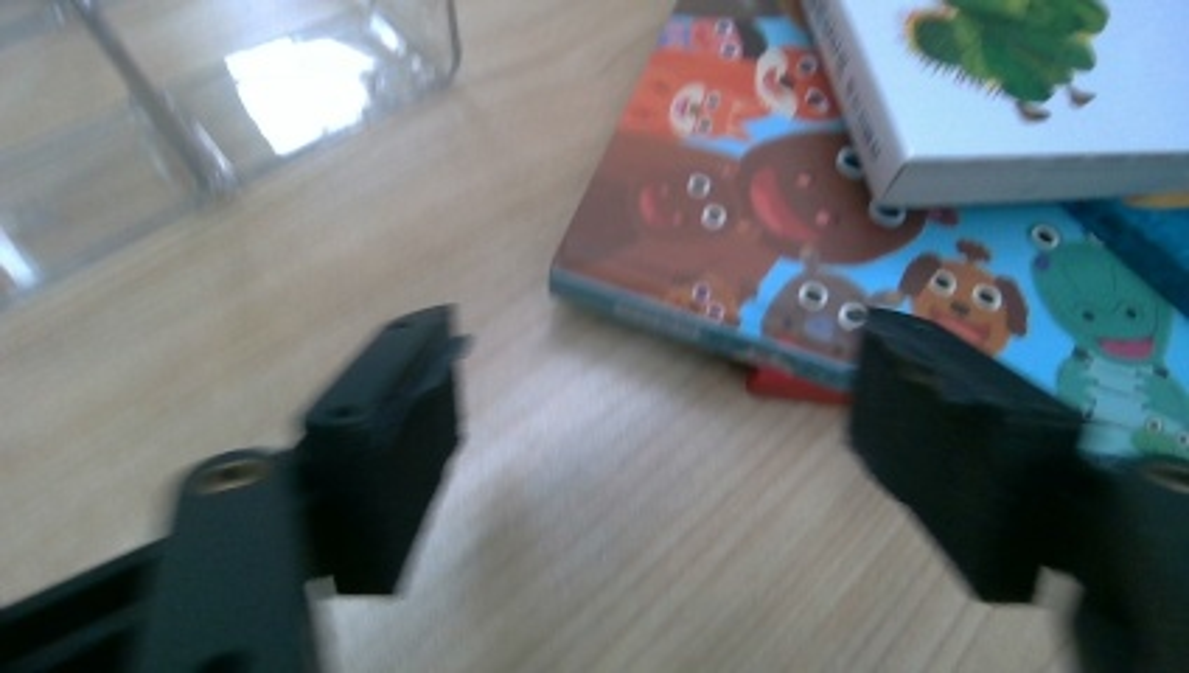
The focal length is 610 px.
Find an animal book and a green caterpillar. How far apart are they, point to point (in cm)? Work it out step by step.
Animal book: pixel (1013, 99), depth ≈ 13.4 cm
Green caterpillar: pixel (1013, 49), depth ≈ 14.2 cm
Offset across the image ≈ 1.6 cm
Depth offset = 14.2 − 13.4 = 0.8 cm
Distance = √(offset across the image² + depth offset²) = √(1.6² + 0.8²) = 1.8 cm
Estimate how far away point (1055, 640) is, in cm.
12.3
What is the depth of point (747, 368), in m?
0.15
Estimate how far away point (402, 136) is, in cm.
18.0
